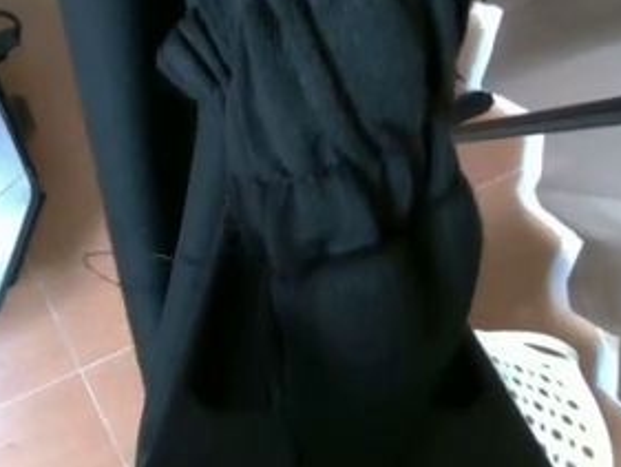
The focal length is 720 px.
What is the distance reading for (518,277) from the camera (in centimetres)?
128.7

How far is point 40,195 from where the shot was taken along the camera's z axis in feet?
2.833

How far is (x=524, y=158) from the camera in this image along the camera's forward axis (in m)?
1.272

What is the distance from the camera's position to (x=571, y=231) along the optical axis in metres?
1.302

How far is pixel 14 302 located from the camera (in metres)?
1.112

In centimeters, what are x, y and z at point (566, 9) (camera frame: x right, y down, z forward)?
(35.6, -31.2, 101.4)

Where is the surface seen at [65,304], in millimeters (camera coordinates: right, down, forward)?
(-399, 115, 1130)

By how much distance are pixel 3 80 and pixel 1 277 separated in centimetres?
35.5

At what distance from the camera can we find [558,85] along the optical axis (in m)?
1.124

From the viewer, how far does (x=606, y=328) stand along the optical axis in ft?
4.295

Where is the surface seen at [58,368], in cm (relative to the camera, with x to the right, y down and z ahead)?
(-41.4, 22.1, 114.1)

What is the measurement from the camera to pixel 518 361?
116.5 cm

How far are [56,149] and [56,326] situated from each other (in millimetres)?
287

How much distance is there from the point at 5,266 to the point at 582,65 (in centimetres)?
83.6

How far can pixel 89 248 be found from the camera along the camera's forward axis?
1128mm
